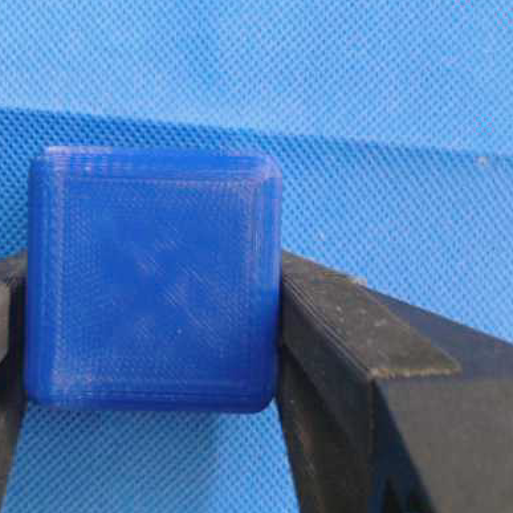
**Question:** What does the blue block measure across?
(1) 3.1 inches
(2) 1.5 inches
(3) 6.2 inches
**Answer:** 2

